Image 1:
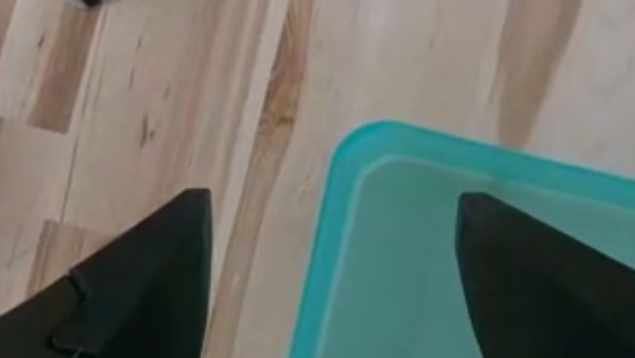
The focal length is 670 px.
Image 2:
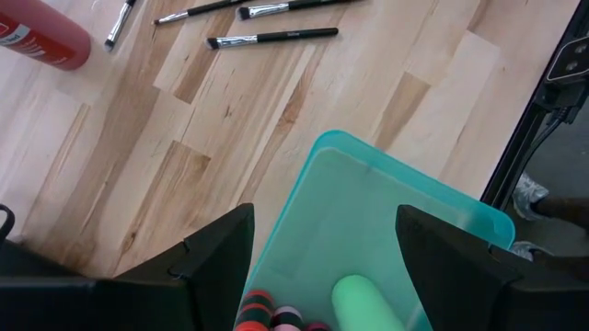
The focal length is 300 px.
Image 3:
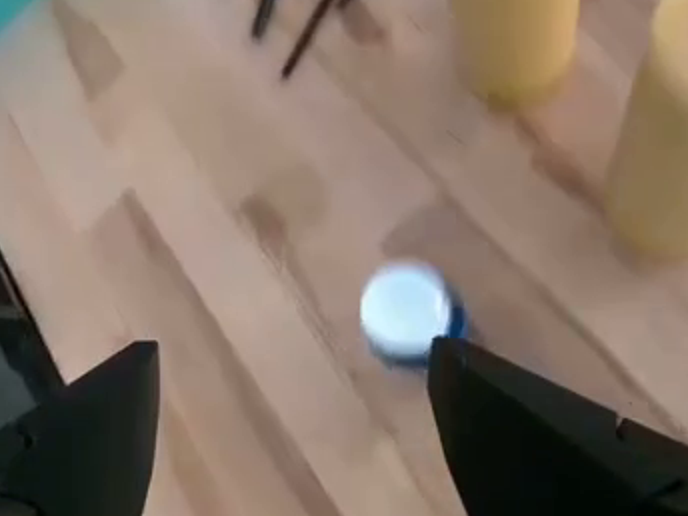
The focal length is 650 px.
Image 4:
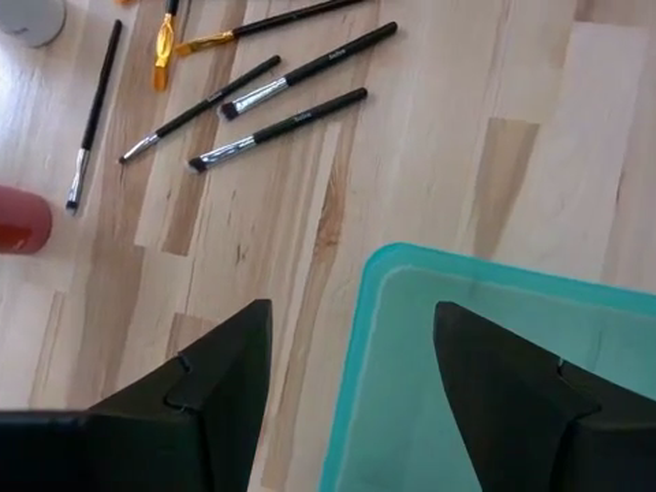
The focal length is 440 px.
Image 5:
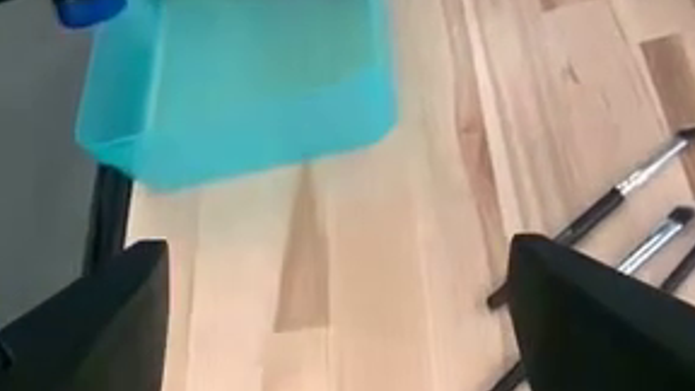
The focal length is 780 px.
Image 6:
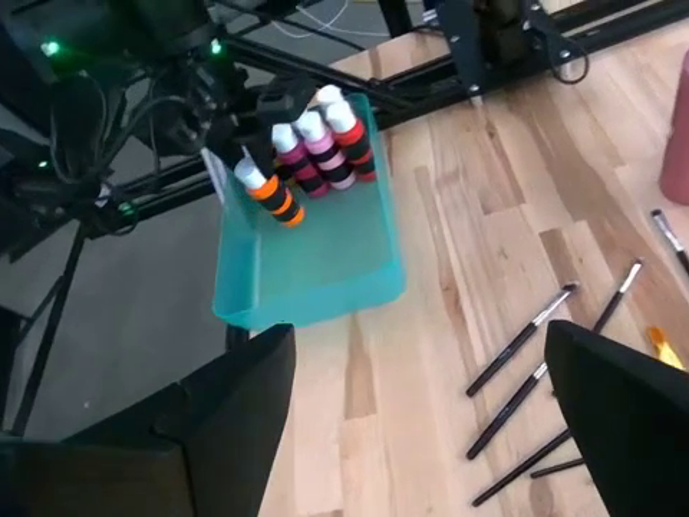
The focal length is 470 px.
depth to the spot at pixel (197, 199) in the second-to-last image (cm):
48.2
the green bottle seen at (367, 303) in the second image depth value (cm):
25.1
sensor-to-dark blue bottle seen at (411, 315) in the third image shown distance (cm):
21.1
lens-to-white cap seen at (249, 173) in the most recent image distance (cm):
47.2
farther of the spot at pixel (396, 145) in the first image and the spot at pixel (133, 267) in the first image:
spot at pixel (396, 145) in the first image
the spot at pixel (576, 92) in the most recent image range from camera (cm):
50.0
